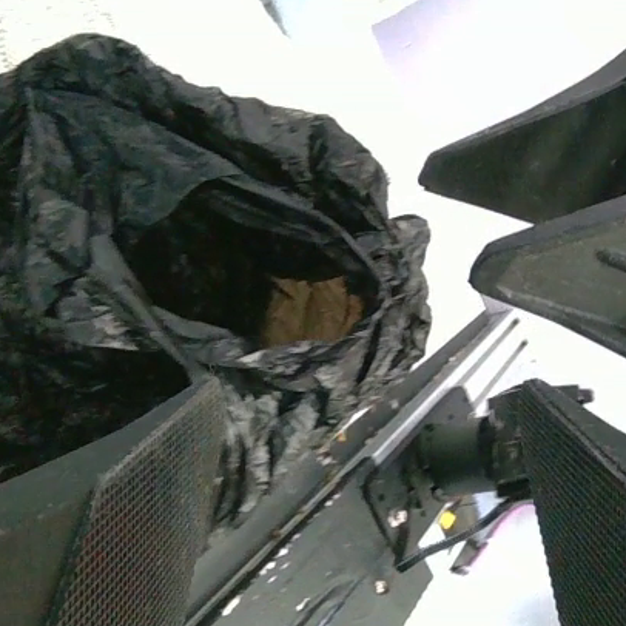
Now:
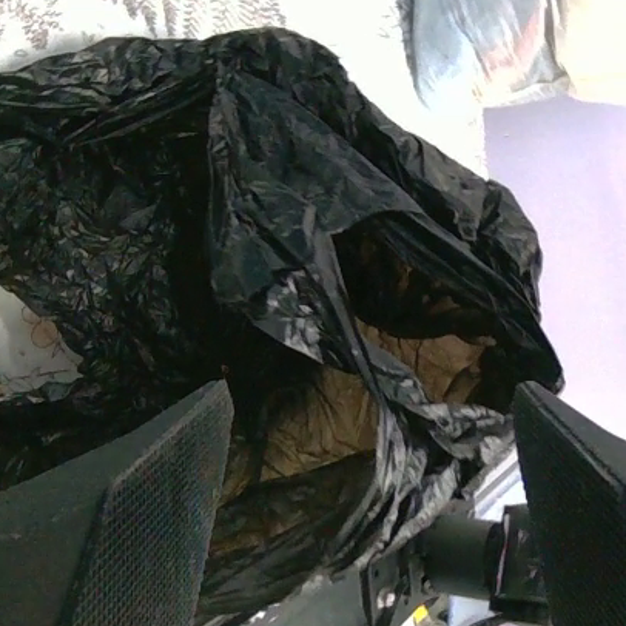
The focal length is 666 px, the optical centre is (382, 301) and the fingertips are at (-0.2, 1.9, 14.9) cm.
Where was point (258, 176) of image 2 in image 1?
[43, 198]
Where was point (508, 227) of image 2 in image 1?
[339, 156]
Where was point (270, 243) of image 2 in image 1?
[55, 259]
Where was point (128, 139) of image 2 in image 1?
out of view
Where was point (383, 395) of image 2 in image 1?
[195, 361]
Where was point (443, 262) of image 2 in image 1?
[268, 214]
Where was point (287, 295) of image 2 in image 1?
[78, 302]
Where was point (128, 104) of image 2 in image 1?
out of view
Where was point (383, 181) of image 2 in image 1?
[198, 154]
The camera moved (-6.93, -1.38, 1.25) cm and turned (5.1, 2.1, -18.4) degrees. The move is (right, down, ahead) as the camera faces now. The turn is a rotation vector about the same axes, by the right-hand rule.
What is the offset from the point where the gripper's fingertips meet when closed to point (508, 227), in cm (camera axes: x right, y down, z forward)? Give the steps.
In image 1: (339, 156)
Lens distortion: small
Corrected for the turn = (339, 156) rotated by (-5.1, -2.1, 18.4) degrees = (354, 206)
Disparity in x = 354 - 508 = -154 px
Pixels from centre = 354 - 382 = -28 px
Depth = (focal length * move right - pixels from centre * move ahead) / disparity = (666 * (-6.93) - (-28) * 1.25) / (-154) = (-4615.38 - (-35)) / (-154) = -4580.38 / (-154) = 29.7 cm
Right of the camera = (x - centre x) * depth / focal length = (508 - 382) * 29.7 / 666 = 5.6 cm
Down from the camera = (y - centre y) * depth / focal length = (227 - 301) * 29.7 / 666 = -3.3 cm
Offset = (right, down, depth) - fingertips = (5.6, -3.3, 29.7) - (-0.2, 1.9, 14.9) = (5.8, -5.2, 14.8) cm
If I closed now, would that point be between the fingertips? no
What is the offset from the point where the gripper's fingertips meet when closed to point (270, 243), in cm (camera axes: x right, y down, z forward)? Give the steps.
In image 1: (55, 259)
Lens distortion: small
Corrected for the turn = (55, 259) rotated by (-5.1, -2.1, 18.4) degrees = (49, 211)
Disparity in x = 49 - 270 = -221 px
Pixels from centre = 49 - 382 = -333 px
Depth = (focal length * move right - pixels from centre * move ahead) / disparity = (666 * (-6.93) - (-333) * 1.25) / (-221) = (-4615.38 - (-416.25)) / (-221) = -4199.13 / (-221) = 19.0 cm
Right of the camera = (x - centre x) * depth / focal length = (270 - 382) * 19.0 / 666 = -3.2 cm
Down from the camera = (y - centre y) * depth / focal length = (243 - 301) * 19.0 / 666 = -1.7 cm
Offset = (right, down, depth) - fingertips = (-3.2, -1.7, 19.0) - (-0.2, 1.9, 14.9) = (-3.0, -3.6, 4.1) cm
If I closed now, would that point be between the fingertips? no
